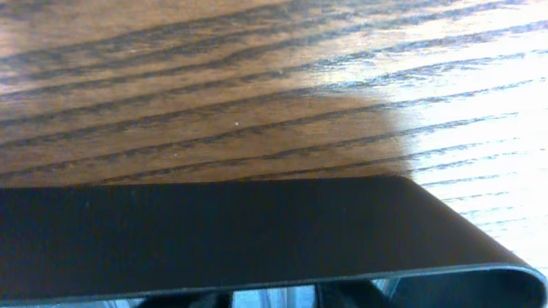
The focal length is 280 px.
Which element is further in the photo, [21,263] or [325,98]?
[325,98]

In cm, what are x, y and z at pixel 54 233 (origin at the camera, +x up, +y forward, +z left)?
(-1.7, 6.2, 4.9)

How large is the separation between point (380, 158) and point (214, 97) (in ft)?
0.189

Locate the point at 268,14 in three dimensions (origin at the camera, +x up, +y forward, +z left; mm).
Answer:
(35, 69, 1)

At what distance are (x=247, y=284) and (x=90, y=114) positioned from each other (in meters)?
0.064

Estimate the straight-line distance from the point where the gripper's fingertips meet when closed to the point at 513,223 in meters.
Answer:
0.106

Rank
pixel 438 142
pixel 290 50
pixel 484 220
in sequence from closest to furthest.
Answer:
pixel 290 50, pixel 438 142, pixel 484 220

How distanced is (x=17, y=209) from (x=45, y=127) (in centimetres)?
2.3

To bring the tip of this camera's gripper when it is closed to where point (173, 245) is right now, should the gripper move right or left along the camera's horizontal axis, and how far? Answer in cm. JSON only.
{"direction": "left", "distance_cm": 2.2}

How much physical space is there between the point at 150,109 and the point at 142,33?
0.020 meters

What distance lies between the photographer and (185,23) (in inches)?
2.70

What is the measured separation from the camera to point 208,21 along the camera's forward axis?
69mm

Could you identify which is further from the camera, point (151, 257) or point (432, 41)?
point (432, 41)

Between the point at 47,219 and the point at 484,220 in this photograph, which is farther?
the point at 484,220

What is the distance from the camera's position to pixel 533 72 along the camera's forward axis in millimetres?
86

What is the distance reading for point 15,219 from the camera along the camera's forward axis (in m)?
0.067

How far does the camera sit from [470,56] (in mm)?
81

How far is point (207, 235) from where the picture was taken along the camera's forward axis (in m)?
0.062

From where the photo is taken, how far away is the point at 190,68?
74 millimetres

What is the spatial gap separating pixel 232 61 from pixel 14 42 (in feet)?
0.172

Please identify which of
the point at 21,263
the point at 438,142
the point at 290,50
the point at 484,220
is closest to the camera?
the point at 21,263

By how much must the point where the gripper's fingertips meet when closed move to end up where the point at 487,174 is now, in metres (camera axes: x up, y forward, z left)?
(0.022, 0.007, -0.080)

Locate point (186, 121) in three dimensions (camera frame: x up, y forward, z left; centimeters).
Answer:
(1.0, 8.1, 2.6)

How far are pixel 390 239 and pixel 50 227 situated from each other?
0.078m

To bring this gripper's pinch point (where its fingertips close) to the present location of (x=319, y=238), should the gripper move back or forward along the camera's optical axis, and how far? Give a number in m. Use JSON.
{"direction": "back", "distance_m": 0.035}

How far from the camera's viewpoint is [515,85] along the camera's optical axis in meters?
0.087

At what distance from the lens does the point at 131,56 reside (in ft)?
0.234
